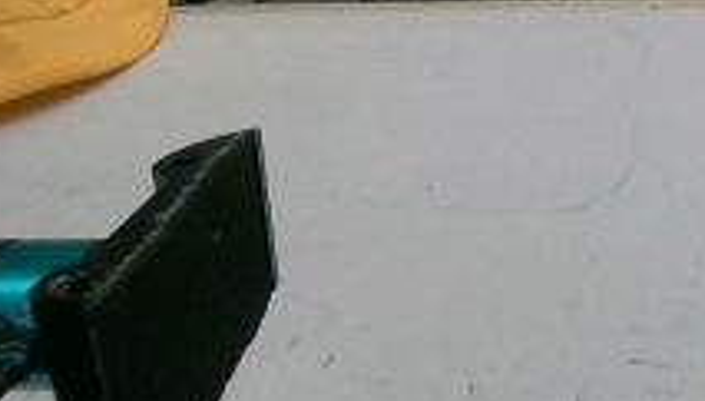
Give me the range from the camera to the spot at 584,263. 22.6 centimetres.
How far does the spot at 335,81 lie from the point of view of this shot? 38.0 centimetres.
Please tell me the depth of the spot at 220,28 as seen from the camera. 48.5 centimetres.
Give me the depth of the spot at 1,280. 7.8 centimetres.
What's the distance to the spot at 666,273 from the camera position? 21.3 centimetres.
